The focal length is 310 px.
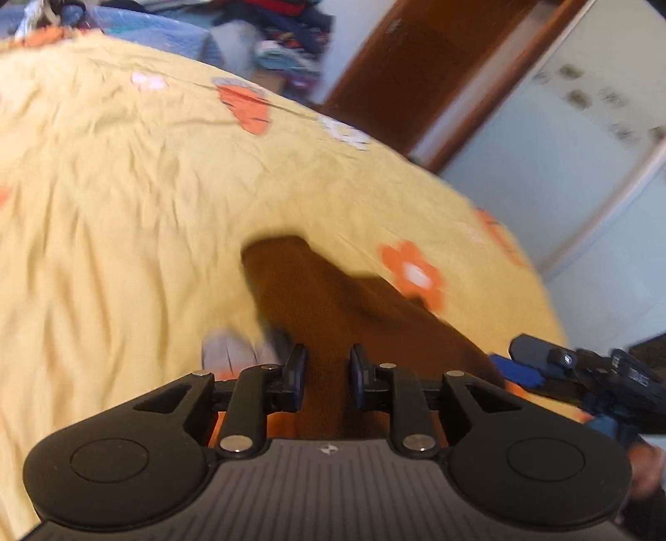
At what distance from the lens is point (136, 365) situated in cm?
14.7

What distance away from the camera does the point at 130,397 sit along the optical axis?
0.443 ft

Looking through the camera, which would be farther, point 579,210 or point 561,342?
point 579,210

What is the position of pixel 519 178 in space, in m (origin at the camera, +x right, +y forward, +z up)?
(0.781, 1.052, 0.405)

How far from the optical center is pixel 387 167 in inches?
20.87

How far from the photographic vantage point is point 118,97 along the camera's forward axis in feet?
0.870

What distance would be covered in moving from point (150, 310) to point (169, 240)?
6.1cm

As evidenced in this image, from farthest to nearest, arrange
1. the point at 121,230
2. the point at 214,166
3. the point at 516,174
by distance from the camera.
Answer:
the point at 516,174
the point at 214,166
the point at 121,230

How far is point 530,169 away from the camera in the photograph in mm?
1004

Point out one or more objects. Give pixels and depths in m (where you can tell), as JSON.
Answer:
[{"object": "small brown knitted garment", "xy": [333, 300]}, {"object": "brown door", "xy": [437, 71], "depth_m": 2.086}]

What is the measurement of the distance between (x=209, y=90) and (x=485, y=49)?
2728 millimetres

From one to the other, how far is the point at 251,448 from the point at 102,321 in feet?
0.484

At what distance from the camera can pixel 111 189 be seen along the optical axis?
0.659ft

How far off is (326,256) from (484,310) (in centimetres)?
25.6

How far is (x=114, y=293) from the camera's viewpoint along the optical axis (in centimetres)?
16.2

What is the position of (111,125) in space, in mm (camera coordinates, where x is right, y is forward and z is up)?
(-221, 235, 156)

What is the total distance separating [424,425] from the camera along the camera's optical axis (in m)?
0.066

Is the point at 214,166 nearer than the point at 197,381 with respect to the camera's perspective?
No
